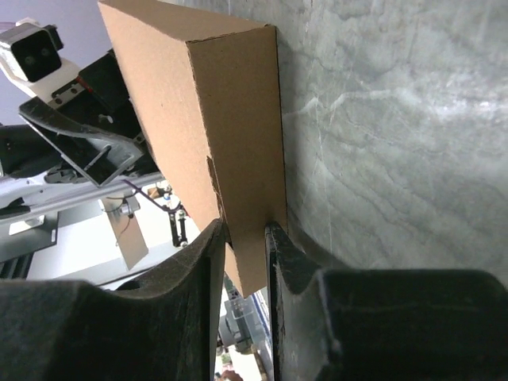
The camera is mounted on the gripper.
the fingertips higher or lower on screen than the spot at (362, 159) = lower
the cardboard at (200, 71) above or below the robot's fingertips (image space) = above
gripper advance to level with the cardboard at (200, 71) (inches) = 0.3
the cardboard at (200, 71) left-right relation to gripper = left
